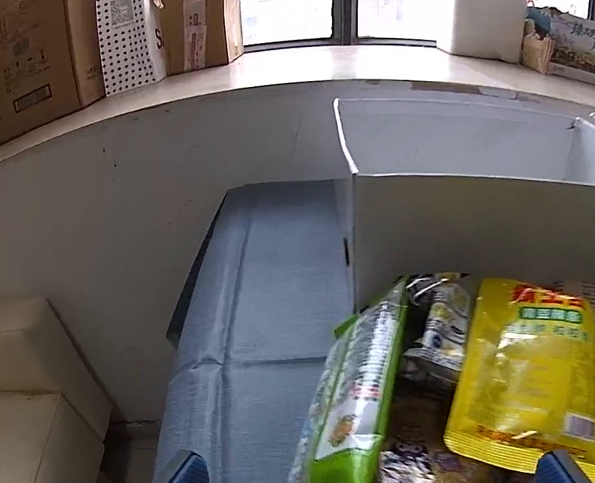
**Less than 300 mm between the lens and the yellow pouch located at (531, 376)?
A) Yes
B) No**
A)

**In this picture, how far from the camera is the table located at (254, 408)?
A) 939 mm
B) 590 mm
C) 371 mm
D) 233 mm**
D)

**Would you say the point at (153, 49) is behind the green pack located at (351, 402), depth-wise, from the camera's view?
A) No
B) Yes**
B)

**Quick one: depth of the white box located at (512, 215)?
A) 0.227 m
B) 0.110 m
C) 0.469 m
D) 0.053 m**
A)

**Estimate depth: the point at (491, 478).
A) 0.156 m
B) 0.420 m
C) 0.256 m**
A)

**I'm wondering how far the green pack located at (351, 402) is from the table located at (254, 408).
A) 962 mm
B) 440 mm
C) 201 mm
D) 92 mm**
D)

